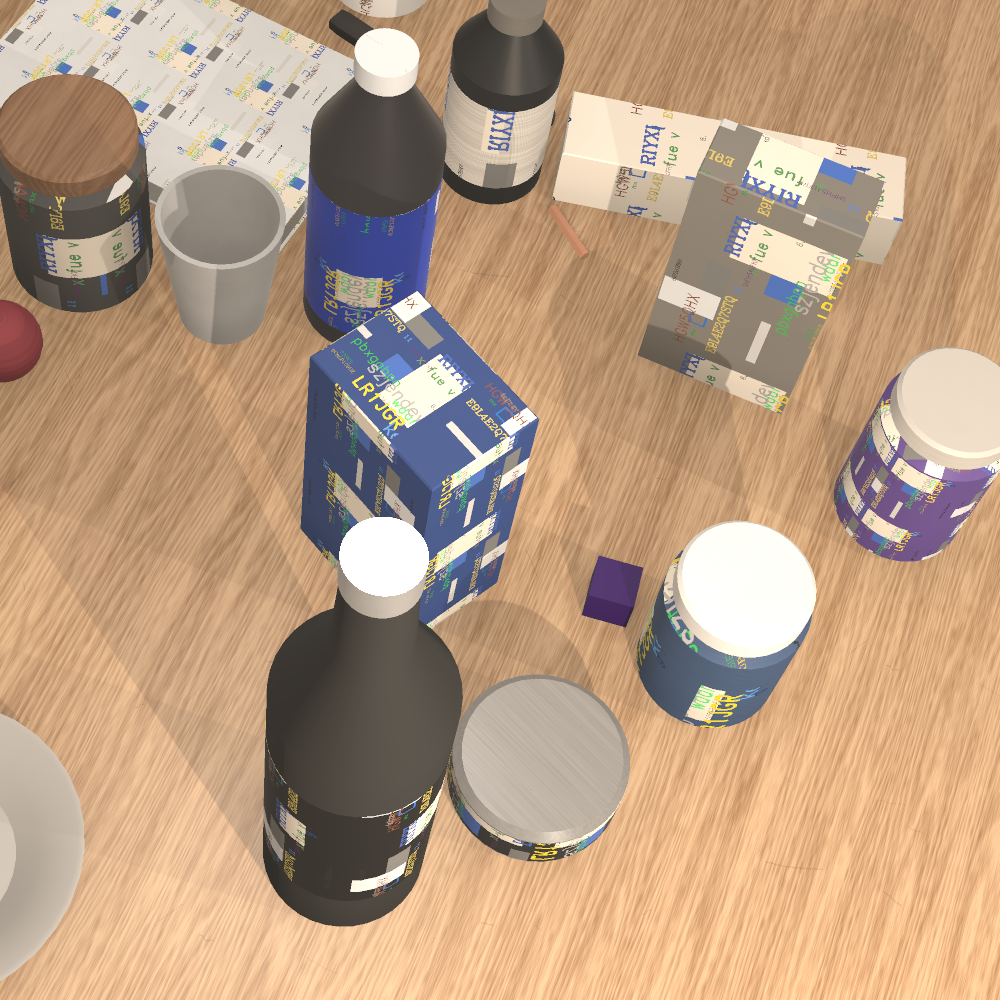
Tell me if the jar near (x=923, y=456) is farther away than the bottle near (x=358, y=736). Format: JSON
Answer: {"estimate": true}
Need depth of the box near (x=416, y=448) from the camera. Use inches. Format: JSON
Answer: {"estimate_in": 32.2}
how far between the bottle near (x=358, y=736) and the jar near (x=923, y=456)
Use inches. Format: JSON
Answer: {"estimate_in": 14.1}
